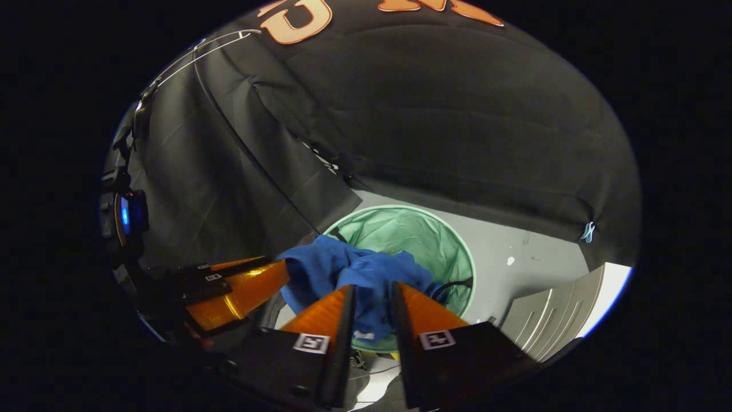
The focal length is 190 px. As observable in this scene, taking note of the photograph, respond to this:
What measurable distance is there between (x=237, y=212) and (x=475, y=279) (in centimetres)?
100.5

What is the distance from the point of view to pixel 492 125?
47.3cm

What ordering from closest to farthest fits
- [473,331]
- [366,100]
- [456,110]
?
[473,331] < [456,110] < [366,100]

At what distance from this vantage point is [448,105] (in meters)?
0.488

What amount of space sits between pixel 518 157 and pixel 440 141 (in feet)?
1.101

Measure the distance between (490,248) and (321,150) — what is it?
3.529ft

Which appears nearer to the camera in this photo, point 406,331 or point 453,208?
point 406,331

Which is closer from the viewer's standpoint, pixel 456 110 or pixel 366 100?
pixel 456 110

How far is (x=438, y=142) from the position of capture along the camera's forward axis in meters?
0.648

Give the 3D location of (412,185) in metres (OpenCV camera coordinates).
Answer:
(0.235, -0.150, 0.952)

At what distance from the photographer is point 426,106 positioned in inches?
20.72

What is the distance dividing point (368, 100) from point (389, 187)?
578 mm

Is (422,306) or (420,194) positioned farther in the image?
(420,194)

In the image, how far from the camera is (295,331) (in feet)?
0.257

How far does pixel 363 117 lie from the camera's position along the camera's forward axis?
674 mm

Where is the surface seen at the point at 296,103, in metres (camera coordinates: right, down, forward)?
(-0.338, -0.575, 0.689)

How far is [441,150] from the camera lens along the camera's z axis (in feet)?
2.223

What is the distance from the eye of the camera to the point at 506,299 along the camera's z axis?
24.46 inches

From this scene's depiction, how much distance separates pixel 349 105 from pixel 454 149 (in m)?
0.469

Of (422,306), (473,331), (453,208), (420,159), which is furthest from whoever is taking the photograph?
(453,208)

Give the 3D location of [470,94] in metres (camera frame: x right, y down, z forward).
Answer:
(0.329, -0.424, 0.410)

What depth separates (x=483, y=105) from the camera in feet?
1.382

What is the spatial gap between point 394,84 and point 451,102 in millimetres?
204
